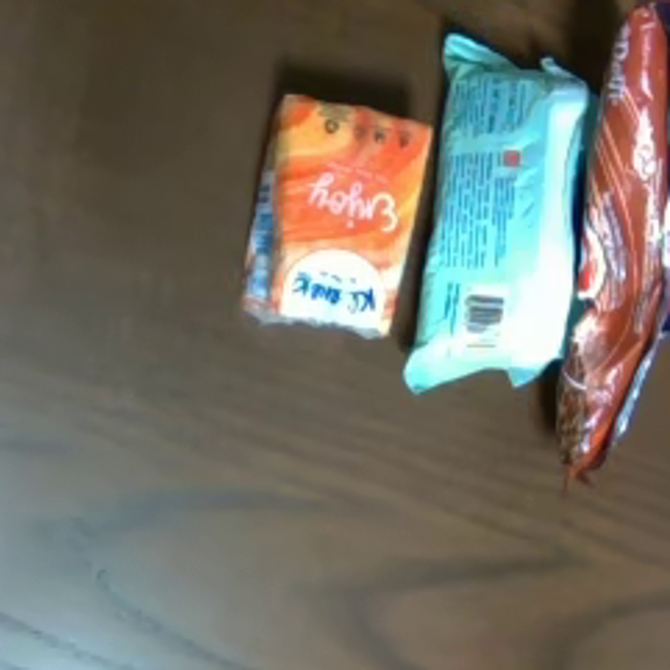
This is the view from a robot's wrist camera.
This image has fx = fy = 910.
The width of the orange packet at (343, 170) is 5.4 cm.
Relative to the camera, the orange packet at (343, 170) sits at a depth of 30.2 cm.
